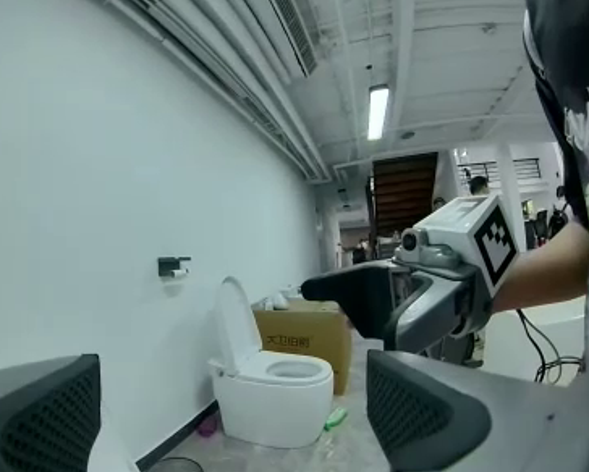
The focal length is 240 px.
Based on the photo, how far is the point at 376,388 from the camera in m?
0.085

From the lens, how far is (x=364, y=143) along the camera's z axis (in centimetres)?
379.7

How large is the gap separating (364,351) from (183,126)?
2.617 m

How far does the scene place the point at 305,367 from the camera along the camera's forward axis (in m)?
1.341

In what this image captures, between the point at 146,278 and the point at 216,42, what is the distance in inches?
63.16

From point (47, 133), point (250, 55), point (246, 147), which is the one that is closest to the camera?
point (47, 133)

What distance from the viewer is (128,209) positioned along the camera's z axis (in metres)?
0.988

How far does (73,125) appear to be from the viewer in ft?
2.338

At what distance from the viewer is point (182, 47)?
4.471 ft

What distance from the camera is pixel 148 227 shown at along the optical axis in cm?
110.3

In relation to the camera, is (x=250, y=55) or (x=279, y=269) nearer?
(x=250, y=55)

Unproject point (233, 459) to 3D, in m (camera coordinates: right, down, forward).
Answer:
(-0.254, 1.192, 0.995)

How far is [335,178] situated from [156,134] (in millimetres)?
4272

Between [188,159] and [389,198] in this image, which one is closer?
[188,159]

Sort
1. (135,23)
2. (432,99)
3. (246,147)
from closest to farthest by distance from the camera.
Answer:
(135,23) < (246,147) < (432,99)

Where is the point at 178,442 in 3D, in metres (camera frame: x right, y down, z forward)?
(-0.598, 1.208, 1.047)

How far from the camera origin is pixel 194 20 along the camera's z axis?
44.18 inches

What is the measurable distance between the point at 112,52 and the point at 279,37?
120.5 centimetres

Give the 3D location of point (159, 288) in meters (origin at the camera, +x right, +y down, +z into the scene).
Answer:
(-0.698, 0.284, 1.132)

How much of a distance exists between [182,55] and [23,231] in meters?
1.523

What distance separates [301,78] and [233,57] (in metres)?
1.060

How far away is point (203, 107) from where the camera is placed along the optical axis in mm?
1706

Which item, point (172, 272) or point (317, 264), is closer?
point (172, 272)
